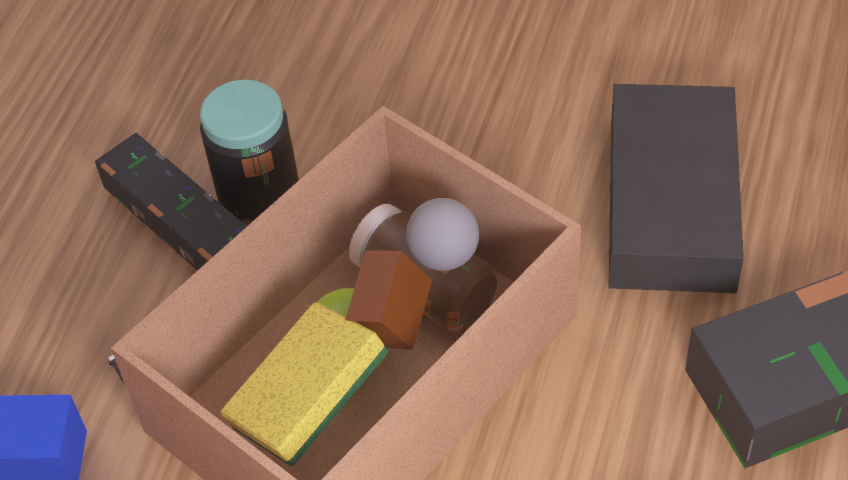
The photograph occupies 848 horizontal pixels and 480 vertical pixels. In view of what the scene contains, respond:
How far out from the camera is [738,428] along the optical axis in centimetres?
113.4

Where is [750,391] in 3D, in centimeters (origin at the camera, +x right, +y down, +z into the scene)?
(24.1, 11.2, 112.2)

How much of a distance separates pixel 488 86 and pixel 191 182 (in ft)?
0.962

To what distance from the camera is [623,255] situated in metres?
1.220

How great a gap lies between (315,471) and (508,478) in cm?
14.8

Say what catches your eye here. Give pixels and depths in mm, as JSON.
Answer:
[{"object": "block", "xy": [390, 298], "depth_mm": 1118}, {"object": "sponge", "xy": [304, 383], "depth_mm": 1101}]

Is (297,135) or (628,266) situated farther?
(297,135)

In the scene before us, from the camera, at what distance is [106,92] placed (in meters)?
1.425

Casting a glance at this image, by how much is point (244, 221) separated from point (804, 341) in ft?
1.595

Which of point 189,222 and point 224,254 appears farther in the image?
point 189,222

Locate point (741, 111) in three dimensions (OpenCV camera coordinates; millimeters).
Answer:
(286, -116, 1369)

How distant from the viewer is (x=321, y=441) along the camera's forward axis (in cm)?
118.2

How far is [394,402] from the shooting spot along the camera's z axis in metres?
1.200

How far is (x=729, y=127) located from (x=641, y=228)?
5.30 inches

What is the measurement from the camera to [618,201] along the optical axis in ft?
4.105

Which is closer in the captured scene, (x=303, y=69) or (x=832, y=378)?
(x=832, y=378)

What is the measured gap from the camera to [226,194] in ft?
4.261

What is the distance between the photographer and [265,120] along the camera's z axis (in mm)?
1246
